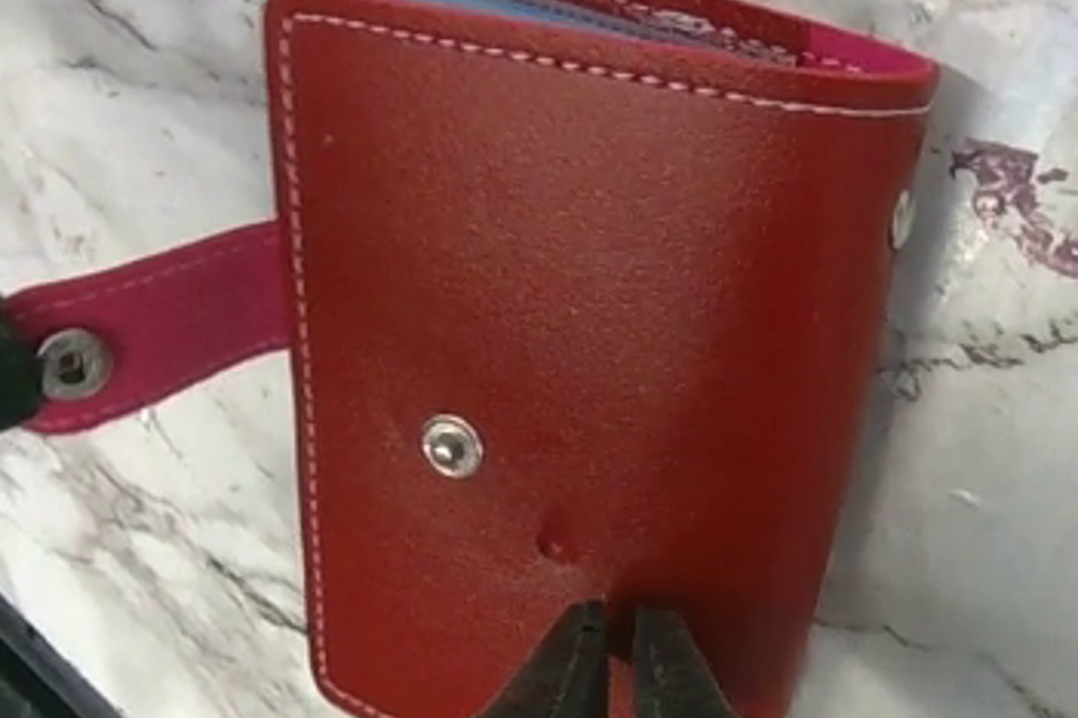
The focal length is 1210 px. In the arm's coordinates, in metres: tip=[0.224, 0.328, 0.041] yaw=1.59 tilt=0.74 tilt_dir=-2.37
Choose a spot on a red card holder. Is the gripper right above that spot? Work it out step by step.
Red card holder: at (588, 256)
Spot straight below the gripper: (722, 564)
Error right in the image ≈ 0.000 m
Error up in the image ≈ 0.047 m
Image right, in the arm's axes = (cos(yaw), sin(yaw)) = (cos(1.59), sin(1.59)) = (-0.019, 1.000)
Image up, in the arm's axes = (-sin(yaw), cos(yaw)) = (-1.000, -0.019)
Move = error right · image right + error up · image up = 0.000 · (-0.019, 1.000) + 0.047 · (-1.000, -0.019) = (-0.047, -0.001) m
Target = tip + move = (0.224, 0.328) + (-0.047, -0.001) = (0.177, 0.327) m
Distance to move = √((-0.047)² + (-0.001)²) = 0.047 m
Lined up (within 0.02 m)? 0.047 ≥ 0.02, so no
